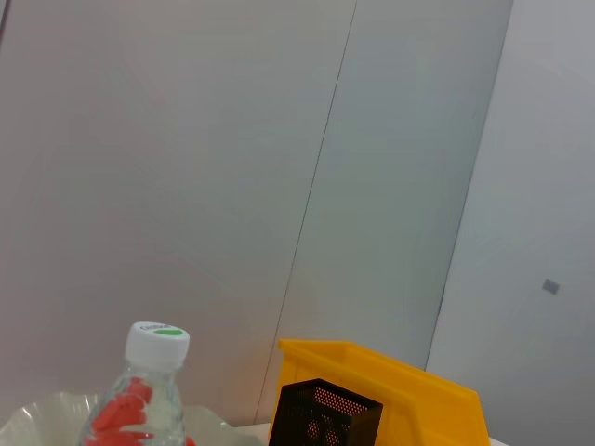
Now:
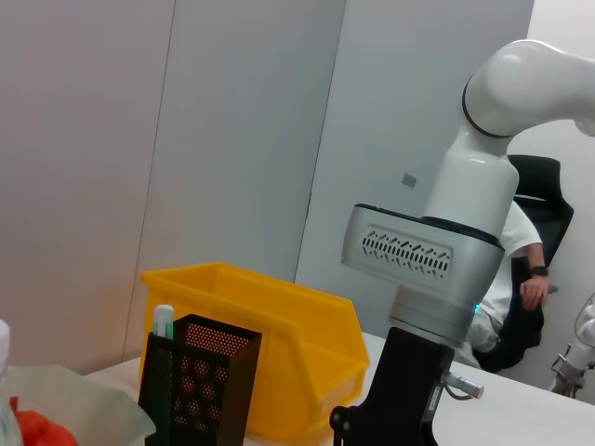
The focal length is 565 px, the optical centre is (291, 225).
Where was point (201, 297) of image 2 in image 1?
[329, 366]
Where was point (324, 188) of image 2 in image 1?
[459, 286]
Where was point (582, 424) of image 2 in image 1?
out of view
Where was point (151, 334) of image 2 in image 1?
[282, 388]
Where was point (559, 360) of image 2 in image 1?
out of view
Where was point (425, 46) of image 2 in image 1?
[569, 156]
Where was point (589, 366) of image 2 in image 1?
out of view
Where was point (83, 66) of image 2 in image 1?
[252, 162]
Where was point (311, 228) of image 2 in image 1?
[443, 325]
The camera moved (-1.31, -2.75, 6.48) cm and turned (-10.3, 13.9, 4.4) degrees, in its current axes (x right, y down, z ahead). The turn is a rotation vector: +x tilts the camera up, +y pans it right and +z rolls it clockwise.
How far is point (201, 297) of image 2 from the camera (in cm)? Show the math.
Same point in image 1: (329, 366)
Lens distortion: small
Corrected for the turn = (329, 366) rotated by (10.3, -13.9, -4.4) degrees = (198, 264)
Parallax in y = 264 − 297 = -33 px
Pixels from centre = 264 − 225 = 39 px
Depth = (focal length × move down − pixels from centre × move ahead) / parallax = (565 × (-2.75) − 39 × 6.48) / (-33) = (-1553.75 − 252.72) / (-33) = -1806.47 / (-33) = 54.7 cm
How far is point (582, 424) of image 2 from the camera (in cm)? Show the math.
Same point in image 1: out of view, so can't triangulate
Estimated depth ≈ 71.0 cm
